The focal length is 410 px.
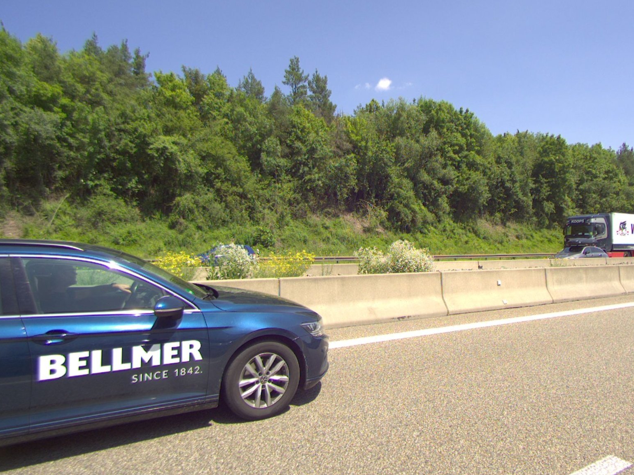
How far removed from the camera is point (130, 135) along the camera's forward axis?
31955mm

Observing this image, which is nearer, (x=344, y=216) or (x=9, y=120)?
(x=9, y=120)

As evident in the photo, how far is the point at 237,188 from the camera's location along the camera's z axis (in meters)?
35.1

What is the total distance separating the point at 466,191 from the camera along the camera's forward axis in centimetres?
4719

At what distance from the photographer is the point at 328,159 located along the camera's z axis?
39.6 metres

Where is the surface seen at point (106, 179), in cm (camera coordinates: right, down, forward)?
(-1622, -428, 3250)

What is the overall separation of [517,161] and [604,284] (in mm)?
51656

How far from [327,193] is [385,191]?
6.22 m

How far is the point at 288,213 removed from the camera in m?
38.4

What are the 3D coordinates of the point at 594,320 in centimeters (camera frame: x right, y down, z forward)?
(519, 149, 723)

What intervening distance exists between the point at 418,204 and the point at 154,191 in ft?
86.5

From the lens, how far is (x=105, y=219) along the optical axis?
95.4ft

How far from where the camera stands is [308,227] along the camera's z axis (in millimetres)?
36996

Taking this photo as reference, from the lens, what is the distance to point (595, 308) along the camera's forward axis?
8.38 m

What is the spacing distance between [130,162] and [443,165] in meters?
34.9

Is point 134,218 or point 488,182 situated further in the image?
point 488,182

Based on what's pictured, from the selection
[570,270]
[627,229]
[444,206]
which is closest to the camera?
[570,270]

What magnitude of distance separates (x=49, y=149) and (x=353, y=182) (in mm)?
25910

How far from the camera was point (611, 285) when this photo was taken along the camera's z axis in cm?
1097

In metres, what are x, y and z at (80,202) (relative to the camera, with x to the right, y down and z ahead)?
(-17.14, -2.48, 30.81)

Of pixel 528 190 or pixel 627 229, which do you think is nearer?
pixel 627 229

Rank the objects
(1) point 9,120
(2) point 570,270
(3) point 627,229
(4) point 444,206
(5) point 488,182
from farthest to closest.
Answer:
(5) point 488,182 > (4) point 444,206 > (3) point 627,229 > (1) point 9,120 > (2) point 570,270

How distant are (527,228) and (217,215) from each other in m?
41.9
